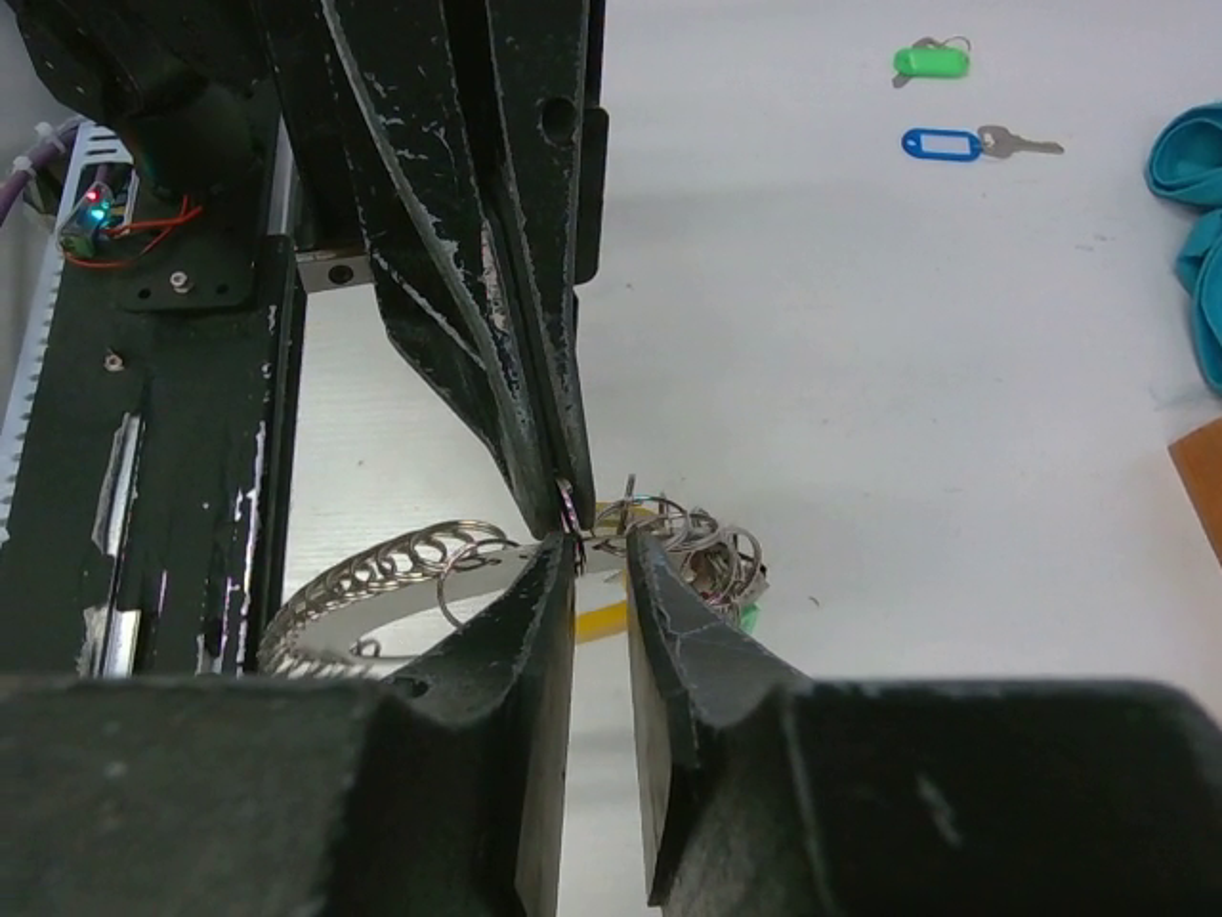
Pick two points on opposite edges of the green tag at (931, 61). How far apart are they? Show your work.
Physical span ≈ 4.9 cm
Opposite edges: (894, 61), (969, 61)
Span in pixels = 969 − 894 = 75 px
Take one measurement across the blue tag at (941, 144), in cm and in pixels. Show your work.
Physical span ≈ 5.0 cm
Opposite edges: (901, 142), (981, 147)
Span in pixels = √((981 − 901)² + (147 − 142)²) = 80 px
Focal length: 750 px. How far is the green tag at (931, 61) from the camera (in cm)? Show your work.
Depth = focal length × physical span / span in pixels = 750 × 4.9 / 75 = 49.0 cm
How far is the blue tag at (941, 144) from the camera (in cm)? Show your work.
Depth = focal length × physical span / span in pixels = 750 × 5.0 / 80 = 46.9 cm
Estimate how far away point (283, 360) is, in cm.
38.3
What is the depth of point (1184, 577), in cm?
35.5
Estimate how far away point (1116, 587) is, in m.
0.35
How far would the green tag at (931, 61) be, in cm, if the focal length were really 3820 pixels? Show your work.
Depth = focal length × physical span / span in pixels = 3820 × 4.9 / 75 = 249.6 cm
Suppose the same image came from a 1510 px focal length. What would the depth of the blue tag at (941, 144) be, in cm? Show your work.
Depth = focal length × physical span / span in pixels = 1510 × 5.0 / 80 = 94.4 cm
